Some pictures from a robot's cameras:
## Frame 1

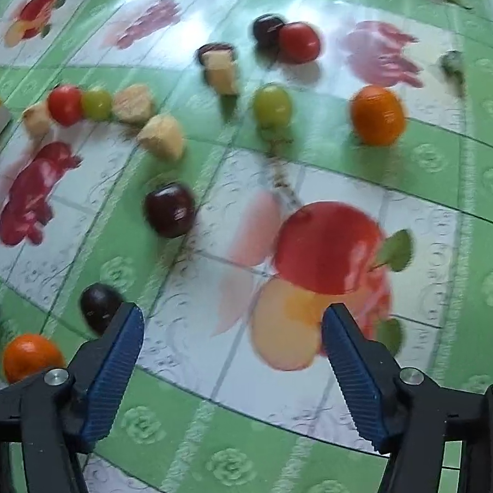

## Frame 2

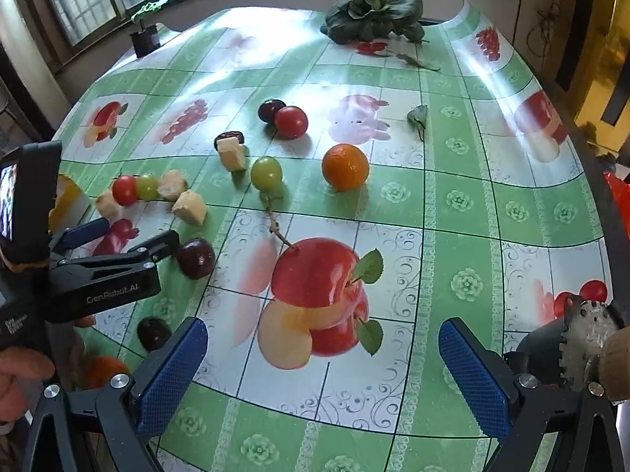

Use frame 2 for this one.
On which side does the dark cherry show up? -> Left
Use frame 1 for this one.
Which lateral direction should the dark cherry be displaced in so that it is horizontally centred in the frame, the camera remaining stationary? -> Right
